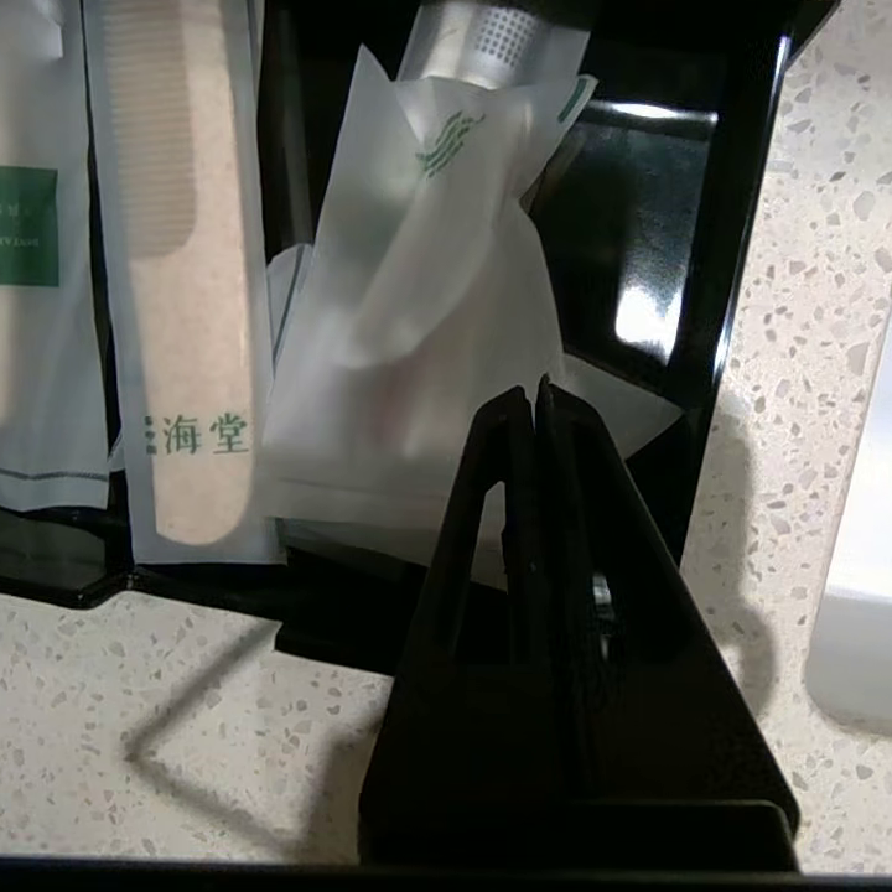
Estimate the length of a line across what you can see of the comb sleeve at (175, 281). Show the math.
True size ≈ 3.7 cm
Endpoints: (109, 284), (265, 279)
Apparent size = sqrt((265 - 109)^2 + (284 - 279)^2) = 156 px
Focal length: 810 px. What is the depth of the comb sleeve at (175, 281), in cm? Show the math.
Depth = focal length * true size / apparent size = 810 * 3.7 / 156 = 19.2 cm
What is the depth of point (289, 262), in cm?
17.8
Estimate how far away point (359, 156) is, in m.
0.17
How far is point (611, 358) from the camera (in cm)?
19.9
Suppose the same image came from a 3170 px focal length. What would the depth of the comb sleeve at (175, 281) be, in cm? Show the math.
Depth = focal length * true size / apparent size = 3170 * 3.7 / 156 = 75.2 cm
